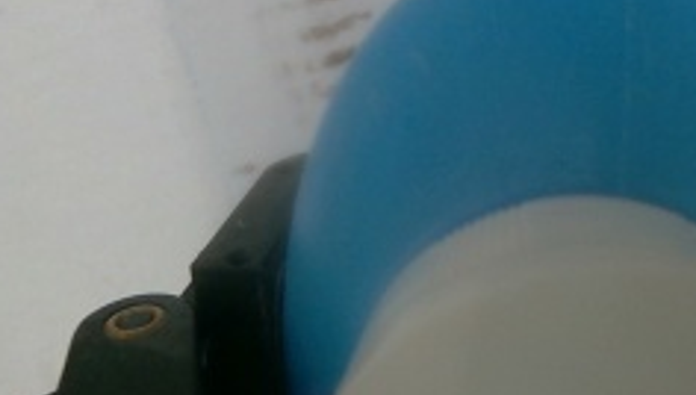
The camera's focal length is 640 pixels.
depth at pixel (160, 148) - 28 cm
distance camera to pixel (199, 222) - 28 cm
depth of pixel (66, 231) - 30 cm
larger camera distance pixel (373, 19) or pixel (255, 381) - pixel (373, 19)
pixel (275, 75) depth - 26 cm
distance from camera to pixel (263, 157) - 27 cm
